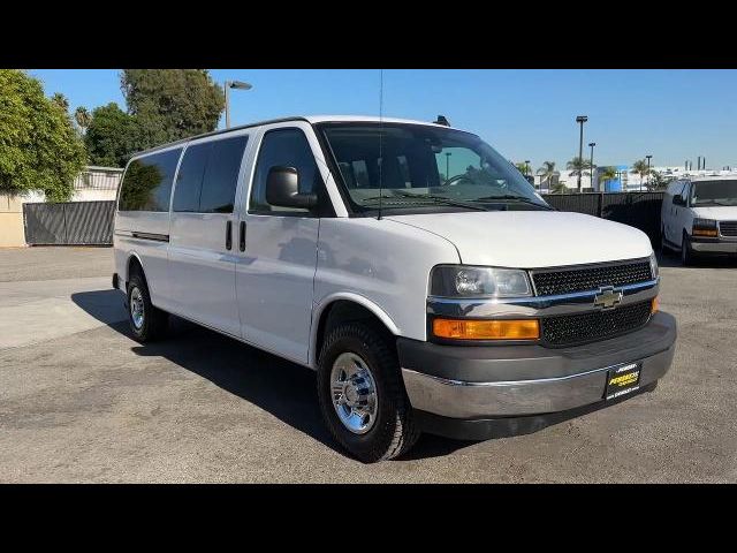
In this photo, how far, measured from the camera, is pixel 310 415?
459 centimetres

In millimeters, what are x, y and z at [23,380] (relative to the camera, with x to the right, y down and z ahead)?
(-3260, 985, 5750)

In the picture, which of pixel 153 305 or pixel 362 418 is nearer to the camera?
pixel 362 418

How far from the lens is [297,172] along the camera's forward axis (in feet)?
13.1

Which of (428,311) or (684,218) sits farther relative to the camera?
(684,218)

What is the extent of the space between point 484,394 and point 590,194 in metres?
17.2

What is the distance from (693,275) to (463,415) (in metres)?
10.7

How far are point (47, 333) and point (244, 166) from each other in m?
4.74

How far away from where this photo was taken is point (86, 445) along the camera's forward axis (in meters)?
4.11

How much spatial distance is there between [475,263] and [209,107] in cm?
5200

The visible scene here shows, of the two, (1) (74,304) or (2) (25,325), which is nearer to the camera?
(2) (25,325)

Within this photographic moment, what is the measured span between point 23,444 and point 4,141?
23.4m

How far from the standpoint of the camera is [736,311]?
8.30 m

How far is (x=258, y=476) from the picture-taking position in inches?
141

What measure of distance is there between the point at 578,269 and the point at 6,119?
25822mm

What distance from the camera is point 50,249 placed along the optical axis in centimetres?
2341

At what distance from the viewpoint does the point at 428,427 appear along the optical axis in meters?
3.29

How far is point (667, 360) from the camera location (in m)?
3.68

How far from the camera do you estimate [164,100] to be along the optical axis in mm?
49562

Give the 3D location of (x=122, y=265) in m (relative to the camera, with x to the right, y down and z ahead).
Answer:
(-3.03, -0.13, 7.49)

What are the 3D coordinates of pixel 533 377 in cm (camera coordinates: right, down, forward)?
(83, 50, 305)

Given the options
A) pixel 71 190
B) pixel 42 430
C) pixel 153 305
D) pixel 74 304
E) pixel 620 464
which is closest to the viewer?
pixel 620 464

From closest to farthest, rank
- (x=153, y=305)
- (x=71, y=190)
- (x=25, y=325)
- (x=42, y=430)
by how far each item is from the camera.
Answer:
(x=42, y=430) < (x=153, y=305) < (x=25, y=325) < (x=71, y=190)
